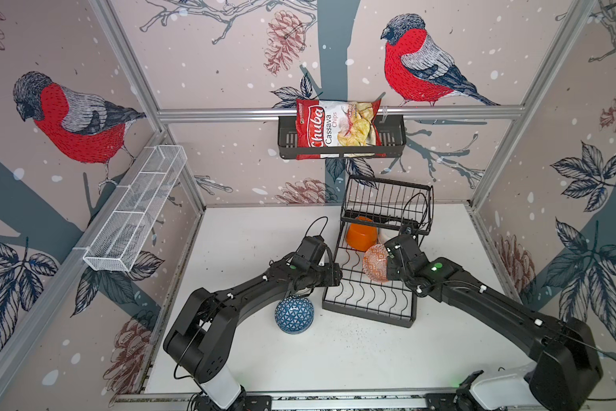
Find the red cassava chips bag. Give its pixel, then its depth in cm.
(319, 123), 87.9 cm
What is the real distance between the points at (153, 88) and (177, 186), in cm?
35.0
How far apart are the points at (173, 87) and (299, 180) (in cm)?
53.0
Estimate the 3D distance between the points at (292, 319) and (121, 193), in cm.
58.9
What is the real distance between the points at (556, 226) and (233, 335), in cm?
91.2
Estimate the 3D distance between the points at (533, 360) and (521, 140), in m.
0.821
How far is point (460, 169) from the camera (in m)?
1.158
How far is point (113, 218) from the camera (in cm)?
72.1
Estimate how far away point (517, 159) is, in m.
1.012
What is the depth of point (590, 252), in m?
0.727
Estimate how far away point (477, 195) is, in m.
1.221
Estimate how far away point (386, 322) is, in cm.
88.9
